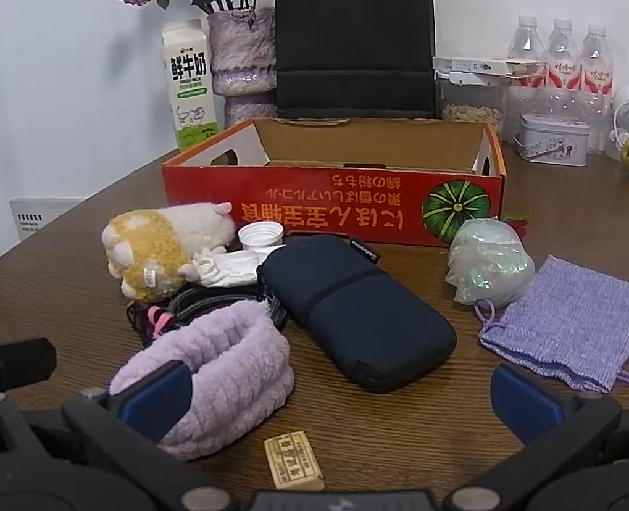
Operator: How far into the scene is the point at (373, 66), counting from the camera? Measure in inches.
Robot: 25.6in
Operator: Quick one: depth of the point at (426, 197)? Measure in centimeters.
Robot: 37.5cm
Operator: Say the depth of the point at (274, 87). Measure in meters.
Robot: 0.721m
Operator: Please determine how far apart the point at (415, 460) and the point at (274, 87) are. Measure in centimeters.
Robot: 65.0cm
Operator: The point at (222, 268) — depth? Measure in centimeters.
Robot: 35.0cm
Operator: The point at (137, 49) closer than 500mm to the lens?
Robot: nope
